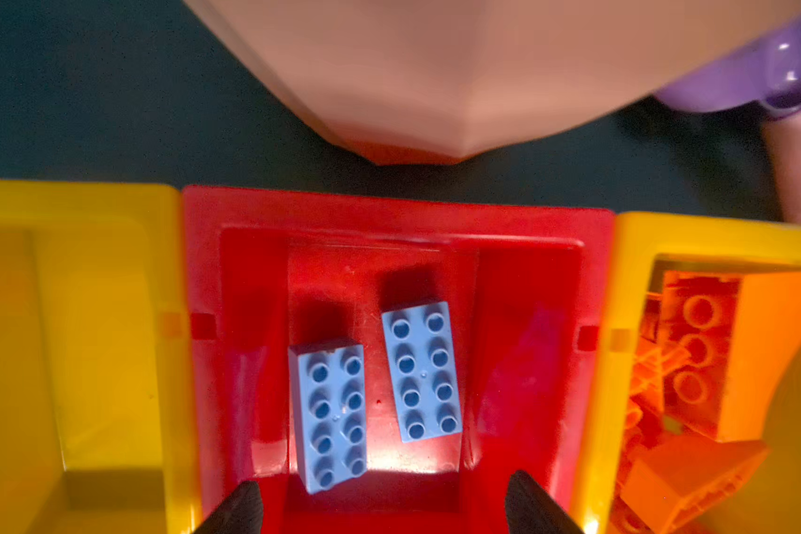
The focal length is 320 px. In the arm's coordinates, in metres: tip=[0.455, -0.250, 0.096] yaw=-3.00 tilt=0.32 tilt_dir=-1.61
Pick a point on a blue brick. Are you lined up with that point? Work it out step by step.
Blue brick: at (416, 327)
Going straight down, the gripper lands at: (368, 408)
Error right in the picture ~ 0.024 m
Error up in the picture ~ 0.031 m
Picture right, in the arm's axes = (cos(yaw), sin(yaw)) = (cos(-3.00), sin(-3.00)) = (-0.990, -0.141)
Picture up, in the arm's axes = (-sin(yaw), cos(yaw)) = (0.141, -0.990)
Move = error right * picture right + error up * picture up = 0.024 * (-0.990, -0.141) + 0.031 * (0.141, -0.990) = (-0.019, -0.034) m
Goal = tip + move = (0.455, -0.250) + (-0.019, -0.034) = (0.436, -0.284) m
Length of the move = sqrt((-0.019)**2 + (-0.034)**2) = 0.039 m
Lined up (within 0.02 m)? 0.039 >= 0.02, so no
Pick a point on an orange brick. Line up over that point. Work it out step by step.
Orange brick: at (691, 473)
Going straight down, the gripper lands at: (368, 408)
Error right in the picture ~ 0.139 m
Error up in the picture ~ -0.024 m
Picture right, in the arm's axes = (cos(yaw), sin(yaw)) = (cos(-3.00), sin(-3.00)) = (-0.990, -0.141)
Picture up, in the arm's axes = (-sin(yaw), cos(yaw)) = (0.141, -0.990)
Move = error right * picture right + error up * picture up = 0.139 * (-0.990, -0.141) + (-0.024) * (0.141, -0.990) = (-0.141, 0.004) m
Goal = tip + move = (0.455, -0.250) + (-0.141, 0.004) = (0.314, -0.246) m
Length of the move = sqrt((-0.141)**2 + 0.004**2) = 0.141 m
Lined up to begin with (within 0.02 m)? 0.141 >= 0.02, so no
